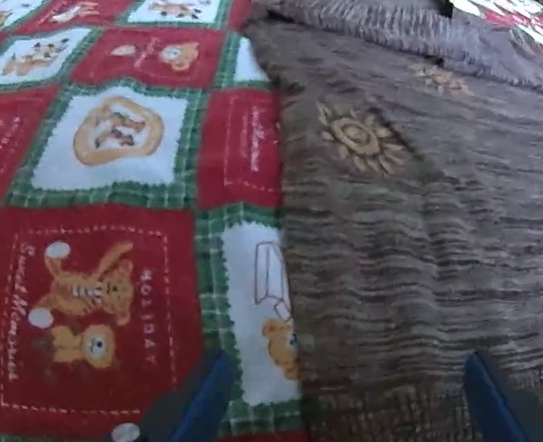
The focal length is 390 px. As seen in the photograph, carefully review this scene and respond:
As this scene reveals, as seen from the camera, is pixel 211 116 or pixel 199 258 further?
pixel 211 116

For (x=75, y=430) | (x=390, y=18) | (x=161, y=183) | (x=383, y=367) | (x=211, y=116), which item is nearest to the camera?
(x=75, y=430)

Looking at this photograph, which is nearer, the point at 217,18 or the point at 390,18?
the point at 217,18

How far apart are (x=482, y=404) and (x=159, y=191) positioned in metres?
0.15

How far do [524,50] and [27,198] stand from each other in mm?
567

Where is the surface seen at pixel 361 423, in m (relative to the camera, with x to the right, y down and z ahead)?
(0.031, 0.074, 0.126)

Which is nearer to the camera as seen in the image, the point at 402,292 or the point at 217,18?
the point at 402,292

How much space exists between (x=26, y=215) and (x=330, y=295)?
0.455 feet

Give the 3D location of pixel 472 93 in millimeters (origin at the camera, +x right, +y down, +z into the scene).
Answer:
(172, -117, 298)

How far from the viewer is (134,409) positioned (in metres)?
0.12

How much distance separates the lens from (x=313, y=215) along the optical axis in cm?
17.5

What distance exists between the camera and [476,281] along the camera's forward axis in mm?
169

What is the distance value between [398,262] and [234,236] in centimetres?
7.4

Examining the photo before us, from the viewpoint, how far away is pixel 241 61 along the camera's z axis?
25.3 centimetres

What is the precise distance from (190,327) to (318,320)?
4.9 centimetres

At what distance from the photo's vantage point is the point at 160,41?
258 millimetres

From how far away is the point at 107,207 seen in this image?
0.16 meters

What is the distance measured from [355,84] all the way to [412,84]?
6.3 centimetres

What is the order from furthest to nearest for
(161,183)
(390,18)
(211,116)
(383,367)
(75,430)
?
(390,18) → (211,116) → (161,183) → (383,367) → (75,430)

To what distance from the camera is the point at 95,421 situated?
0.12 meters

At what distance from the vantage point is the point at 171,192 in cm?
17.2

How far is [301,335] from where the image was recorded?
143 millimetres

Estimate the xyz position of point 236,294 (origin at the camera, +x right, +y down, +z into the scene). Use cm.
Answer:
(-1.4, 2.8, 14.9)
